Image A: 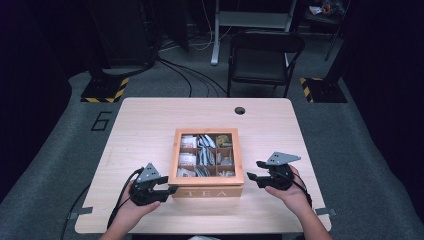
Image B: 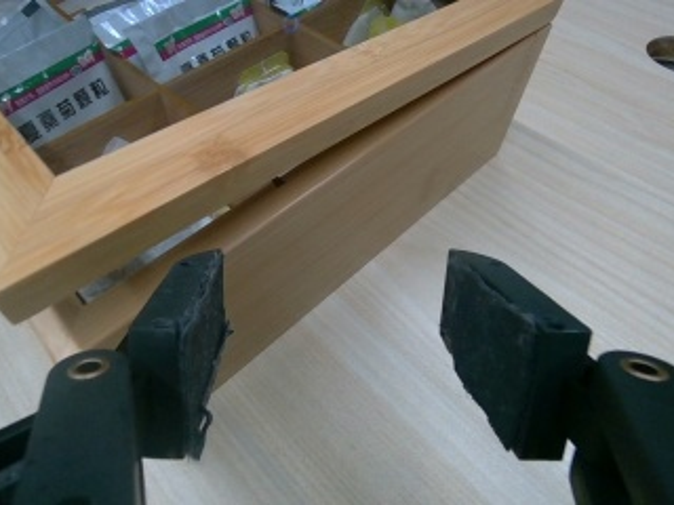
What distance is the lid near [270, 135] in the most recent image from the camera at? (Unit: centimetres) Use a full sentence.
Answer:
Looking through the camera, the lid near [270, 135] in the most recent image is about 12.6 centimetres away.
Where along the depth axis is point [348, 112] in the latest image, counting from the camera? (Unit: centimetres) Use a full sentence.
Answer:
In camera coordinates, point [348, 112] in the latest image has a depth of 14.0 centimetres.
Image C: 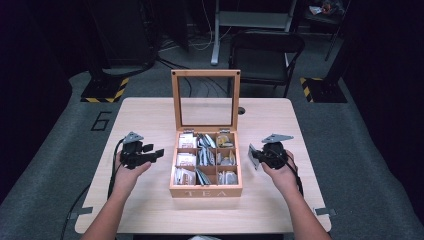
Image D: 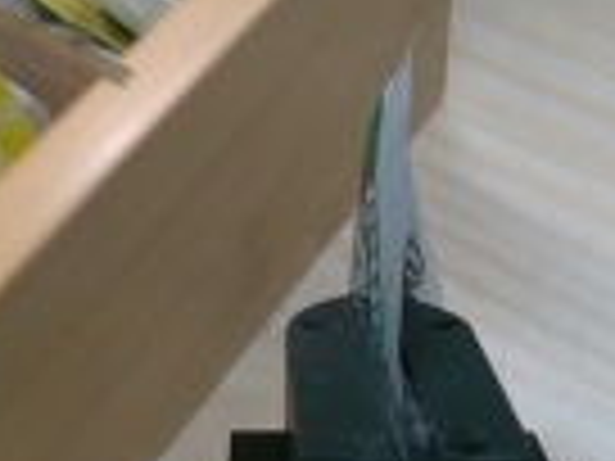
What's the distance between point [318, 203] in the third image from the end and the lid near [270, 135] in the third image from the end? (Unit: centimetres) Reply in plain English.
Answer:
Straight-line distance, point [318, 203] in the third image from the end to the lid near [270, 135] in the third image from the end: 3.1 centimetres.
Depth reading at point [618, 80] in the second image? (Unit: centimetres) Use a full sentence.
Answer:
The z-distance from the camera to point [618, 80] in the second image is 31.3 centimetres.
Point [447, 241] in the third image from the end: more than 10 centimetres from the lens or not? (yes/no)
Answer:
yes
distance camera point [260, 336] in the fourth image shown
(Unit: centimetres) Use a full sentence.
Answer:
Point [260, 336] in the fourth image shown sits 19.9 centimetres from the camera.
